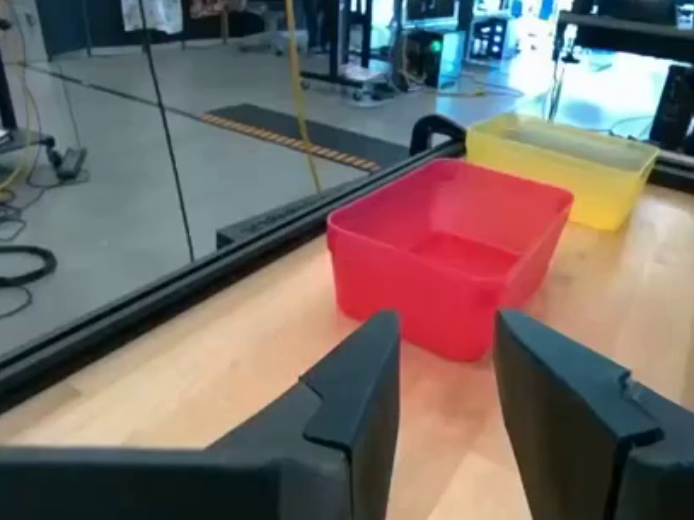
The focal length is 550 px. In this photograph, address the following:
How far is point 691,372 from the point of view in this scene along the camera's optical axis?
34.2 centimetres

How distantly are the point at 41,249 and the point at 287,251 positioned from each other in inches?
80.14

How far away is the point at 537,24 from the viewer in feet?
14.895

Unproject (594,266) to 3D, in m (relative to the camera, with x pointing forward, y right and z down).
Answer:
(0.462, 0.215, 0.006)

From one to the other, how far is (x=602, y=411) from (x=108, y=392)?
30.0cm

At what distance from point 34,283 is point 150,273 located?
0.373 metres

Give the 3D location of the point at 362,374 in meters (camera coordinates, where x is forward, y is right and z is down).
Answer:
(0.077, 0.002, 0.016)

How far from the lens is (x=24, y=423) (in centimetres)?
29.2

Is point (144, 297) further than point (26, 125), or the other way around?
point (26, 125)

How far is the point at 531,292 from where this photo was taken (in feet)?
1.345

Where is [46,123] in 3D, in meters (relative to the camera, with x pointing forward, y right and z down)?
(3.521, -1.823, -0.836)

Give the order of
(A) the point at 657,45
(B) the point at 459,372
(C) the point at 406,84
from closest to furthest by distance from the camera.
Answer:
1. (B) the point at 459,372
2. (A) the point at 657,45
3. (C) the point at 406,84

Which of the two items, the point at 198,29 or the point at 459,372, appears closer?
the point at 459,372

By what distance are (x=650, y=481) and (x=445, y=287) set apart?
10.64 inches

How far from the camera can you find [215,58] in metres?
5.159

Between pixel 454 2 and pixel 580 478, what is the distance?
14.827 ft

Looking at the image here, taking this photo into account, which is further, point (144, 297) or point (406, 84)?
point (406, 84)

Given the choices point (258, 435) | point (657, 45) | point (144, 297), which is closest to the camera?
point (258, 435)

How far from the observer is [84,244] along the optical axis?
2257mm

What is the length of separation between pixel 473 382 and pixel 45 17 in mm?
5100

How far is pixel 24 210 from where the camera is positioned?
8.168 ft

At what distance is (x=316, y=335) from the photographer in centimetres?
36.5

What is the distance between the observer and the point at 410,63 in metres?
4.313
